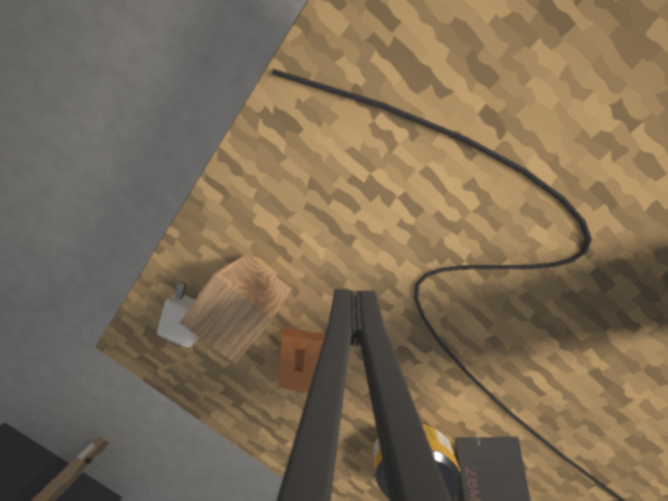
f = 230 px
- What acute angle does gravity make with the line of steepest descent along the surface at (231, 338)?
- Approx. 90°
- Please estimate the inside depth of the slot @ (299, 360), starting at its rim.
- Approx. 0.7 cm
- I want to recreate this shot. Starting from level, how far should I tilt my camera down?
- Approx. 74°
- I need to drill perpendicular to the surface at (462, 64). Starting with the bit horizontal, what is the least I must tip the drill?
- Approx. 90°
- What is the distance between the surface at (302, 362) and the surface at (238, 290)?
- Approx. 11.6 cm
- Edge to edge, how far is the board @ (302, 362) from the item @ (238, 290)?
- Approx. 2.0 cm
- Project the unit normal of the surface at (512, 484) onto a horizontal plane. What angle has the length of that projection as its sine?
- Approx. 22°
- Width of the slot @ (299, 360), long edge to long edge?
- Approx. 1.0 cm
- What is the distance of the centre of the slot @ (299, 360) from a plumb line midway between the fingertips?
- Approx. 12.0 cm
